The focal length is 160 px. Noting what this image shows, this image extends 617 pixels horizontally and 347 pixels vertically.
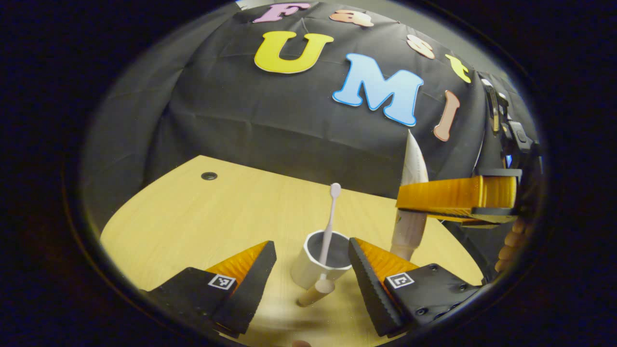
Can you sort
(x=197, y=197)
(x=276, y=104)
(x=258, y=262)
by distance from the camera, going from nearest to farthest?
1. (x=258, y=262)
2. (x=197, y=197)
3. (x=276, y=104)

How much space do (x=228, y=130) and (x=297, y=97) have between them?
12.66 inches

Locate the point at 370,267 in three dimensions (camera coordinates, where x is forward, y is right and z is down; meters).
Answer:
(0.085, 0.043, 0.072)

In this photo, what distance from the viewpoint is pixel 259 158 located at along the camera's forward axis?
0.625 metres

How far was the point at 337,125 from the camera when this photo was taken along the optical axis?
1.846 feet

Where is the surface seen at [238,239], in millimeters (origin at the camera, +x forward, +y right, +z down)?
(291, -159, 154)

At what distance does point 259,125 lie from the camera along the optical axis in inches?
21.96

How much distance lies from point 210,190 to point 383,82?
0.786m

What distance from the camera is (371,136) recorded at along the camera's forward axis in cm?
58.4

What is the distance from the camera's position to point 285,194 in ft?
1.748

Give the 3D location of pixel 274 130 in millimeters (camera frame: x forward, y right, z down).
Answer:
(569, -140, -212)

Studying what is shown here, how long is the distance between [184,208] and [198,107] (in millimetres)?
526

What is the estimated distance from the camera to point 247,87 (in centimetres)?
47.7

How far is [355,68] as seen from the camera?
439 mm

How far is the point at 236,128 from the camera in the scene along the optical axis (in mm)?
559

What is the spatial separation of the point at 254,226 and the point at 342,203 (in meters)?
0.348

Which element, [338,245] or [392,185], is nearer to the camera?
[338,245]

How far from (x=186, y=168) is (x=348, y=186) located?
713 mm

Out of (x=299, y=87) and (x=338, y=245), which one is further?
(x=299, y=87)

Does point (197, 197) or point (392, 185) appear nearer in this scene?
point (197, 197)

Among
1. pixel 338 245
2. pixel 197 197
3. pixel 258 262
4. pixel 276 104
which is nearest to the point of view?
pixel 258 262

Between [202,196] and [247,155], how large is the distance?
0.299 meters

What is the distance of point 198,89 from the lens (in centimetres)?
45.0
